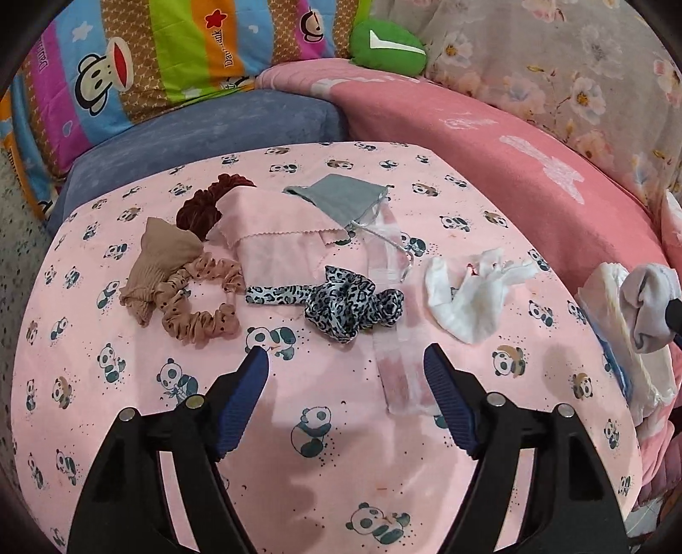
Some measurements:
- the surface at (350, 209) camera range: 24.1 cm.
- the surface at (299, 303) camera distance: 18.6 cm.
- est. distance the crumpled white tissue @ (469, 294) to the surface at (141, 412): 26.1 cm.
